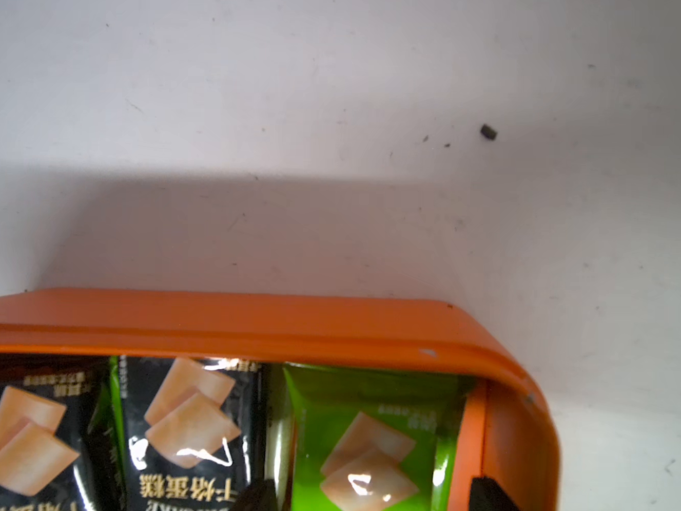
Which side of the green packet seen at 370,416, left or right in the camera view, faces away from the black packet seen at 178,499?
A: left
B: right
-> B: right
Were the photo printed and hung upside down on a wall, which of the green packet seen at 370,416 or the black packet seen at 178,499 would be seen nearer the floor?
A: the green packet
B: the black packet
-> A: the green packet
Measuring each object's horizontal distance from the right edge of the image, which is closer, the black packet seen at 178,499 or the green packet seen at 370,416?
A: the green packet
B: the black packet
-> A: the green packet
